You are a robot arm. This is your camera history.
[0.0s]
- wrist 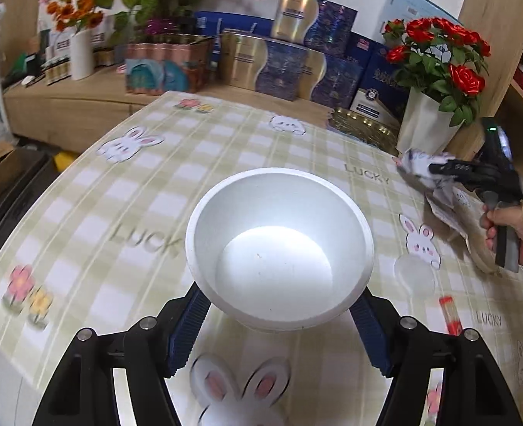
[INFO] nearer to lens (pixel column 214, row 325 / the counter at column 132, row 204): Pixel column 214, row 325.
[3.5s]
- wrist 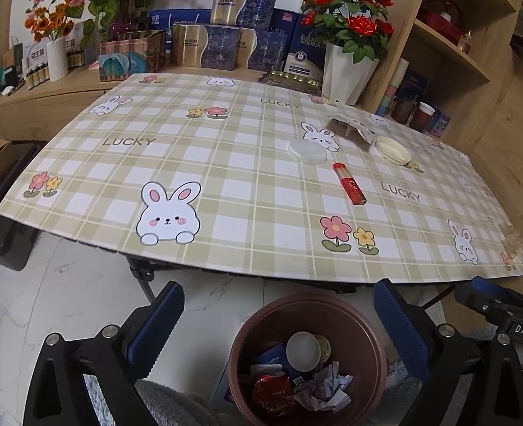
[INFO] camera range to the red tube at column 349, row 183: 33.6 centimeters.
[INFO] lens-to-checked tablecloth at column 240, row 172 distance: 31.5 centimeters.
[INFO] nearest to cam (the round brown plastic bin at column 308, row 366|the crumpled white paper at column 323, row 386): The crumpled white paper.
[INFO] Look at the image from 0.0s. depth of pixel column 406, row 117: 51.1 centimeters.
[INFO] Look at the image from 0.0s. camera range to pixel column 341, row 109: 65.7 centimeters.
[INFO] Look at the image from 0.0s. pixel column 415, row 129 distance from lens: 48.4 centimeters.
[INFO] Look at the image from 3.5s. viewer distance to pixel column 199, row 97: 46.6 centimeters.
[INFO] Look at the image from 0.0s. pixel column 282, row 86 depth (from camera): 60.3 centimeters.
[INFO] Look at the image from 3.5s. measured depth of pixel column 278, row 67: 76.5 centimeters.
